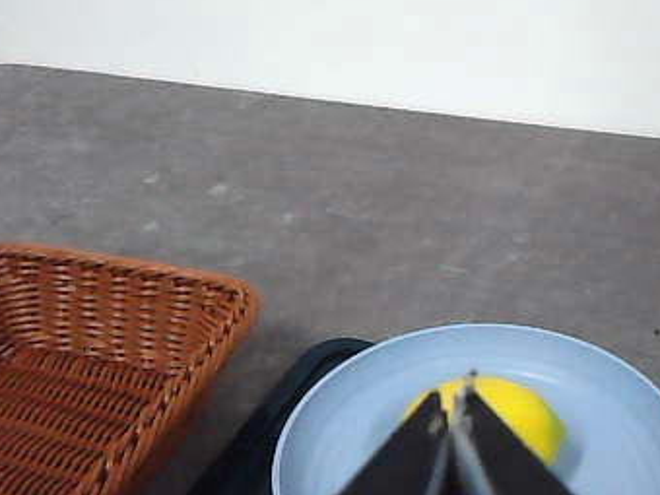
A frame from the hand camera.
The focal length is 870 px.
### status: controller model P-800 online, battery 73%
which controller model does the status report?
The controller model is P-800.

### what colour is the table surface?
The table surface is grey.

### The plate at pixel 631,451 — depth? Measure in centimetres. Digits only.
41.6

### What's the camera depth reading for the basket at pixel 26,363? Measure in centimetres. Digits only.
53.7

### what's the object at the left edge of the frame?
It's a woven basket.

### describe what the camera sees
A gripper is over a yellow, lemon-like object on a light blue plate, with a brown woven basket to the left on a grey surface.

